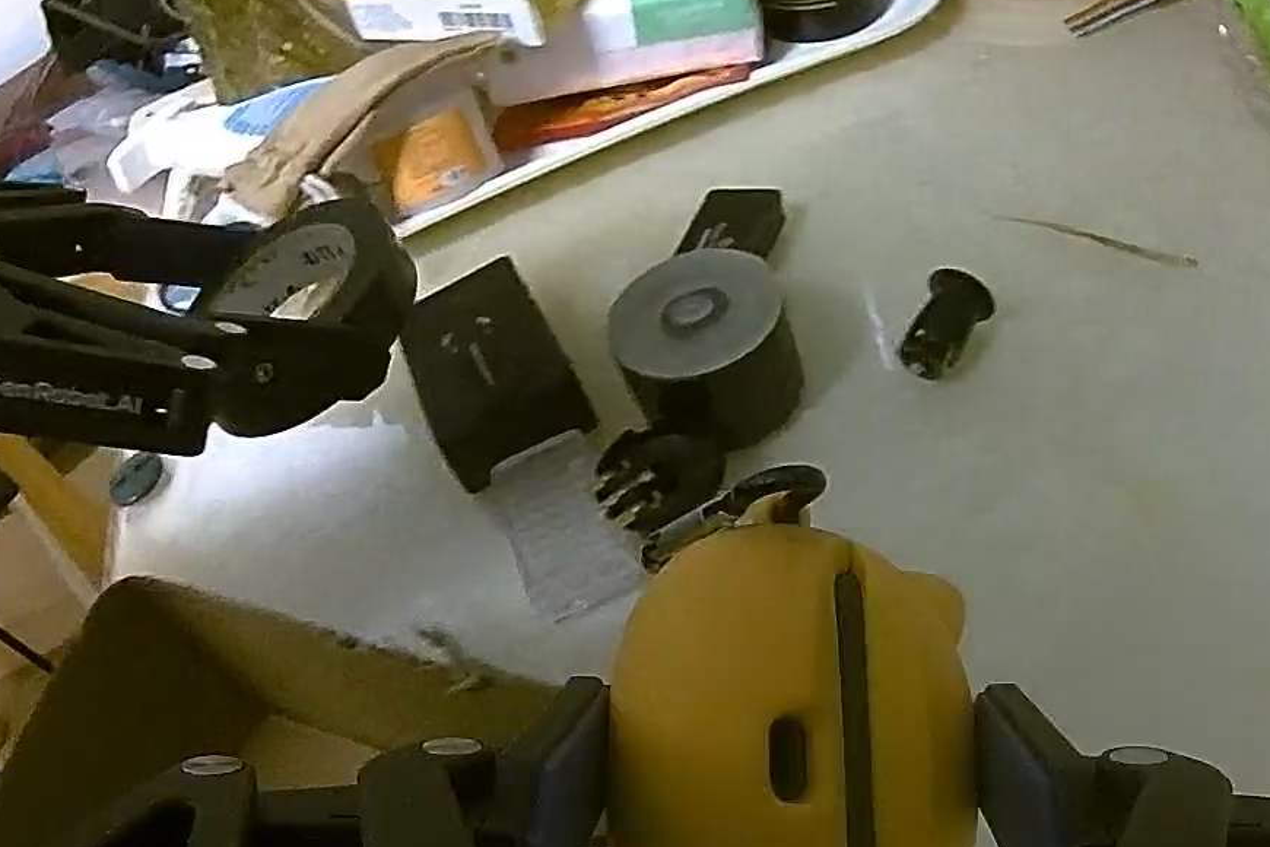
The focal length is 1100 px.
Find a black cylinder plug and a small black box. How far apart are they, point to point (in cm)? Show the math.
Black cylinder plug: pixel (943, 324), depth ≈ 35.3 cm
Small black box: pixel (491, 373), depth ≈ 35.7 cm
Gap across the image ≈ 15.1 cm
Depth gap = 35.7 - 35.3 = 0.4 cm
Distance = sqrt(gap across the image^2 + depth gap^2) = sqrt(15.1^2 + 0.4^2) = 15.1 cm
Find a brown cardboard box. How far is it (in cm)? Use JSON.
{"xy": [228, 687], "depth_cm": 29.5}
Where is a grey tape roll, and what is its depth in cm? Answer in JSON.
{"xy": [702, 343], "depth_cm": 33.5}
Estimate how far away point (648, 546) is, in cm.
33.0
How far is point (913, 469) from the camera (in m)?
0.34
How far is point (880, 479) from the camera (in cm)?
33.7
